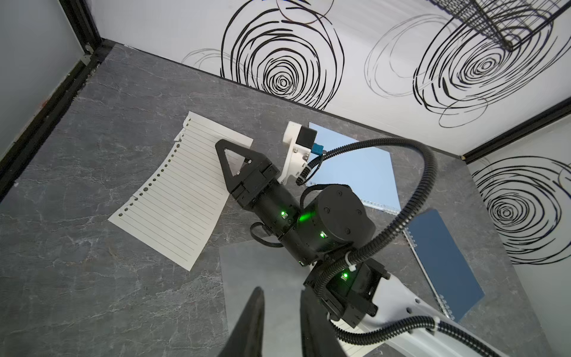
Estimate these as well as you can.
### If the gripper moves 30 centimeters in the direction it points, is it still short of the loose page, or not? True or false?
False.

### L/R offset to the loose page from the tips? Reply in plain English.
It's 18.2 centimeters to the left.

